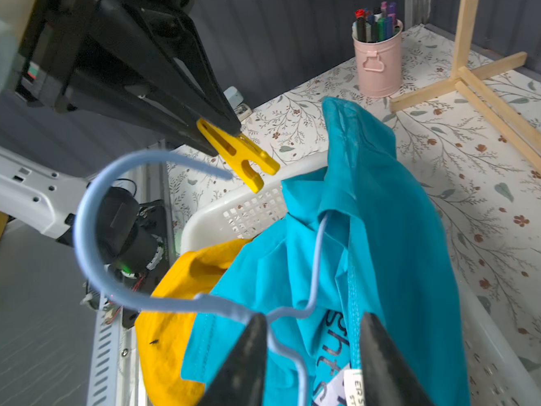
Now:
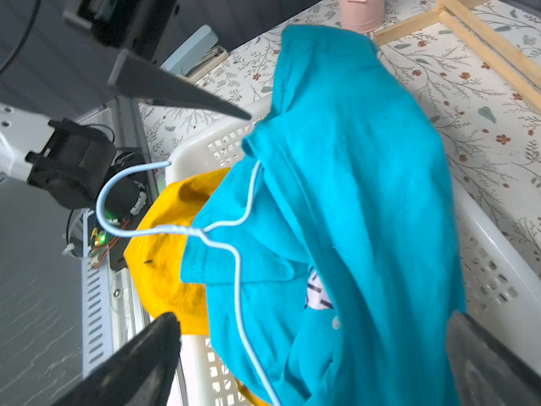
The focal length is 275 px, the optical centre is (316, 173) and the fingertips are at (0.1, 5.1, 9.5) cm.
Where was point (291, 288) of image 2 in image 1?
[288, 397]
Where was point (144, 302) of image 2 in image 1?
[145, 384]
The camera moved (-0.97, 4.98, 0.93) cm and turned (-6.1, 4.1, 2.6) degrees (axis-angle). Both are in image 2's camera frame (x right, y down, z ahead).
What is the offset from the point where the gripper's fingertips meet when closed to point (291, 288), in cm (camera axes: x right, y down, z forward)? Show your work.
In image 1: (288, 397)
Lens distortion: small, but non-square pixels can throw off triangulation
Depth by eye ≈ 19.6 cm
Right of the camera ≈ -1.8 cm
Down from the camera ≈ 7.7 cm
Offset = (right, down, depth) - fingertips = (-1.8, 7.7, 19.6) - (0.1, 5.1, 9.5) = (-1.9, 2.6, 10.1) cm
Would closing now pinch that exact spot? no
